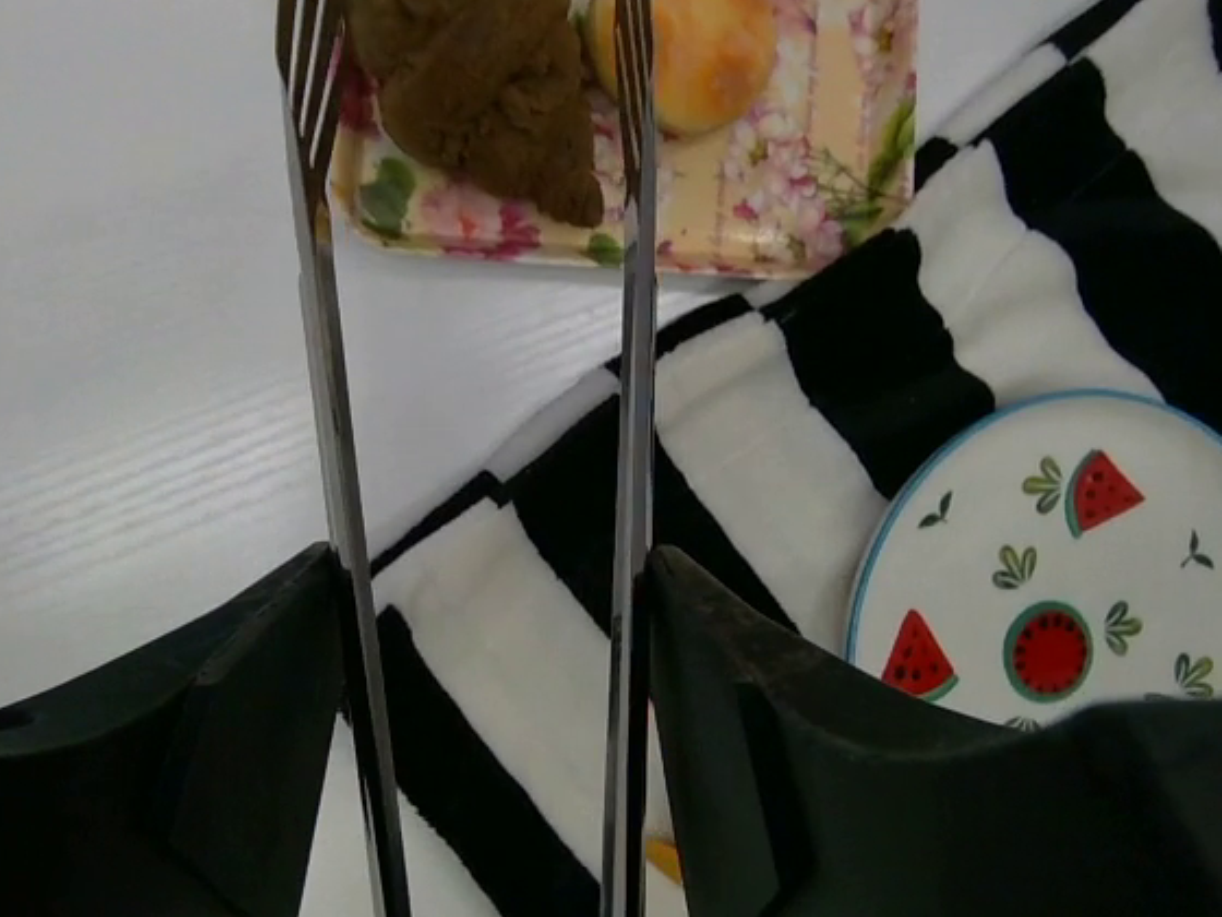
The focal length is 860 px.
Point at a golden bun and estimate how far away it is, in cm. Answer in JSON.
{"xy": [714, 22], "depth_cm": 27.5}
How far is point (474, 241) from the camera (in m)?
0.30
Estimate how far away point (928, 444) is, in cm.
32.7
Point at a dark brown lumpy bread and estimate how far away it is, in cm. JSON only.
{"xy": [468, 42], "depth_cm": 25.3}
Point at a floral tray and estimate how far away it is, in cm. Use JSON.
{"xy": [773, 195], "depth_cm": 32.1}
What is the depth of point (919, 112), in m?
0.33
